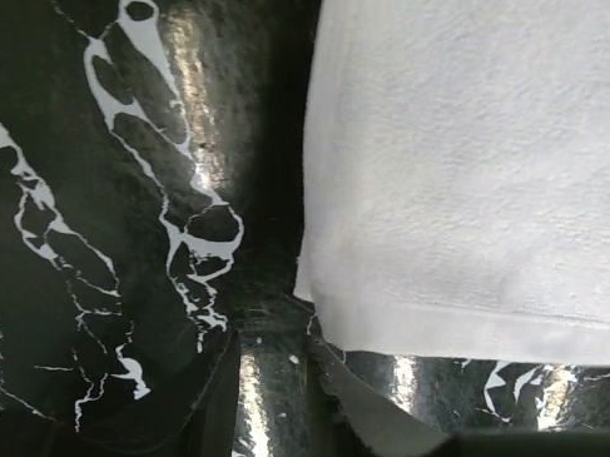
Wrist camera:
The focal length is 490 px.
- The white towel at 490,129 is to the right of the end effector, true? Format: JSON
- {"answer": true}
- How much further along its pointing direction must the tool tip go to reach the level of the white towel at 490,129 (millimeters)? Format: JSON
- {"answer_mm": 31}
